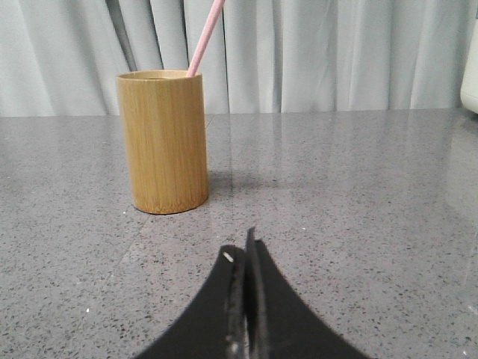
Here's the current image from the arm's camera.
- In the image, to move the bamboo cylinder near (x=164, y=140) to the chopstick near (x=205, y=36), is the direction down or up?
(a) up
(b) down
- a
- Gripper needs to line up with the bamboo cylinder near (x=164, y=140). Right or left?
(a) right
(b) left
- b
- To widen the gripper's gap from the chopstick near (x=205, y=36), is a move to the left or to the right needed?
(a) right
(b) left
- a
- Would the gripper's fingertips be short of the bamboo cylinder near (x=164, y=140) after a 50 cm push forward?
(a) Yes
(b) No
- b
